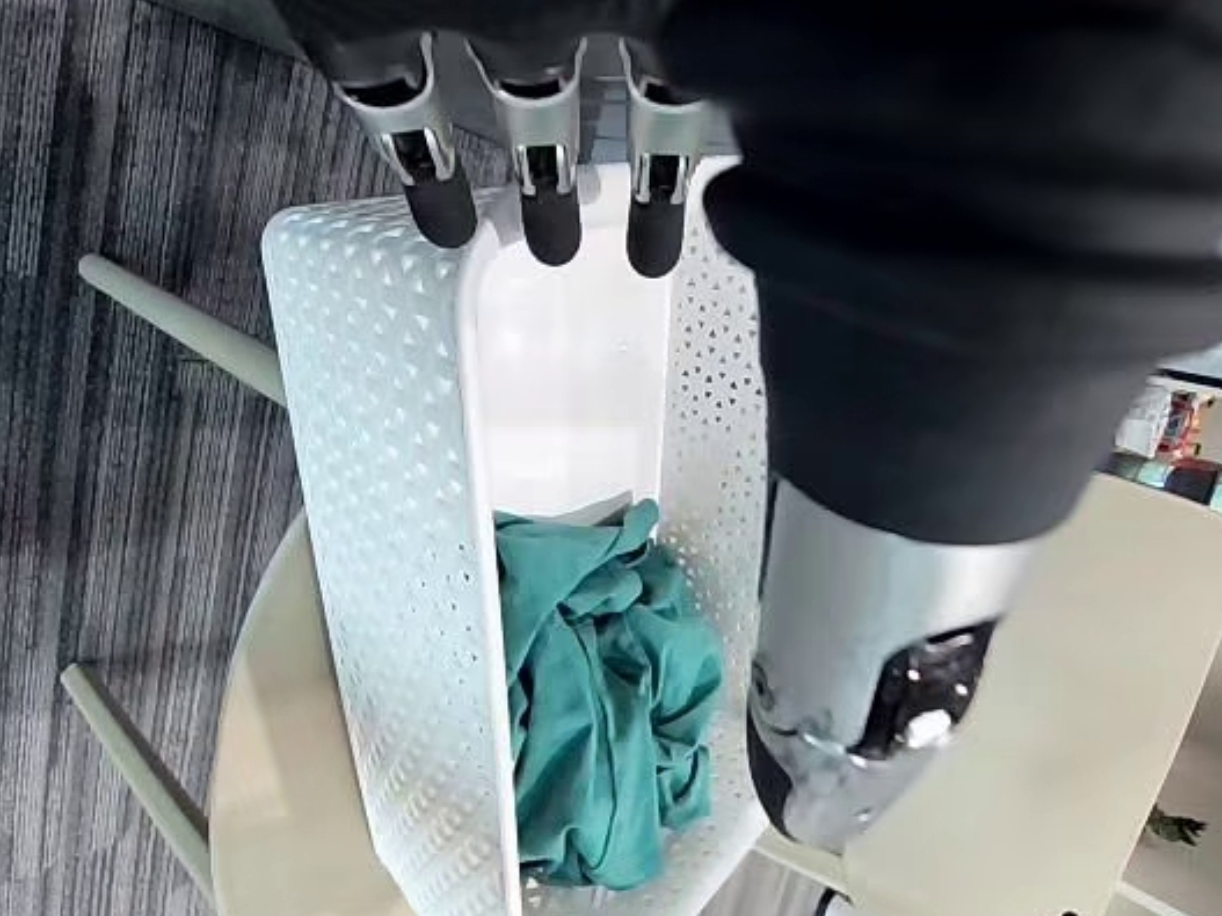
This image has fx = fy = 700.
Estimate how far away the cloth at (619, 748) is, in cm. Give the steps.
Actual size ≈ 17.3 cm
Edge pixels: (603, 528), (630, 886)
Size in the image = √((630 - 603)² + (886 - 528)²) = 359 px
Distance from the camera = focal length × actual size / size in the image = 700 × 17.3 / 359 = 33.7 cm
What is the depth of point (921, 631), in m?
0.081
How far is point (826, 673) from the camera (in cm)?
9.0
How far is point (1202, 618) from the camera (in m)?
0.405
